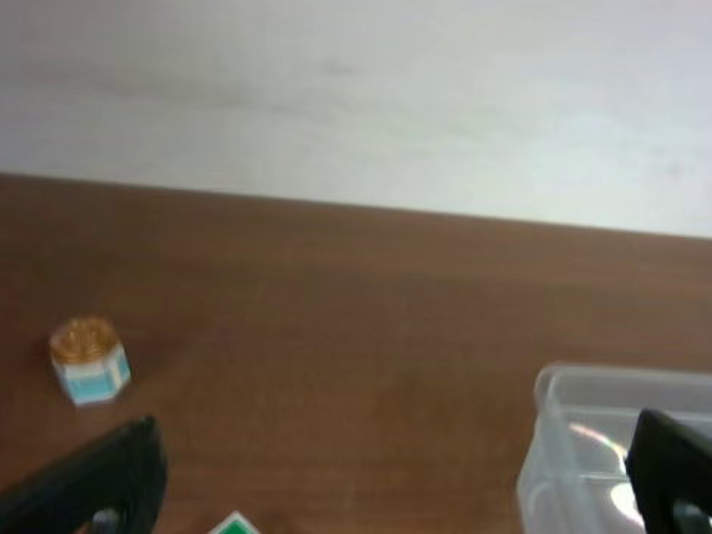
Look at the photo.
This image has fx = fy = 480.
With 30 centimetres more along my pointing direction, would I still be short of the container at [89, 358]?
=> nope
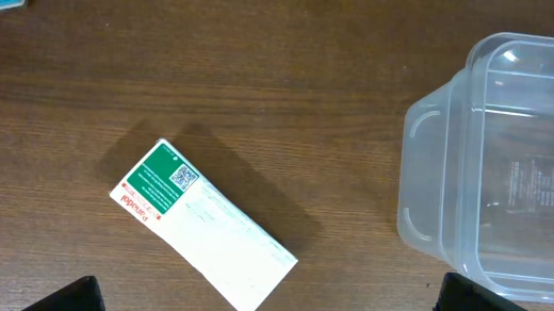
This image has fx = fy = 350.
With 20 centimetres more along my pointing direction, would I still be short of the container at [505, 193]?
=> nope
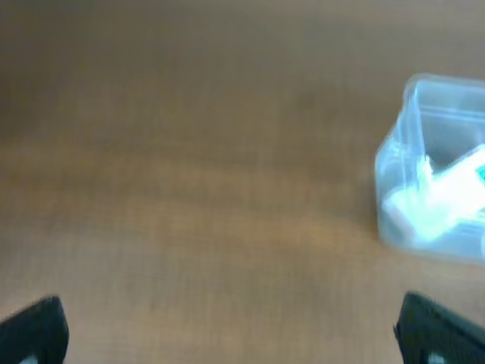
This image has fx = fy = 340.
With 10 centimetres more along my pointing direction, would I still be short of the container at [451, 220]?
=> yep
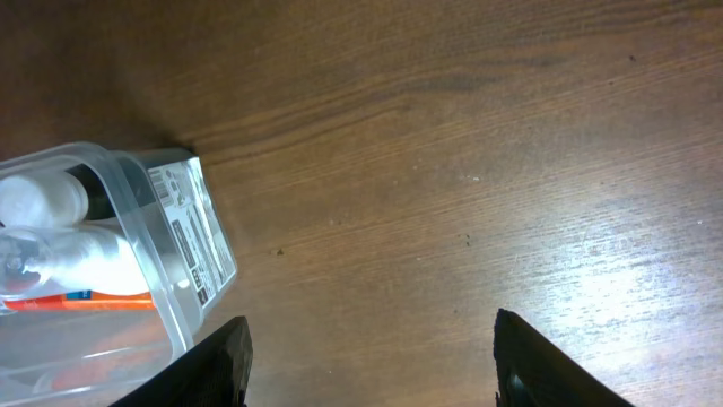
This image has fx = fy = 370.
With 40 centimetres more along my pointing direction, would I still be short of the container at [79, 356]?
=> nope
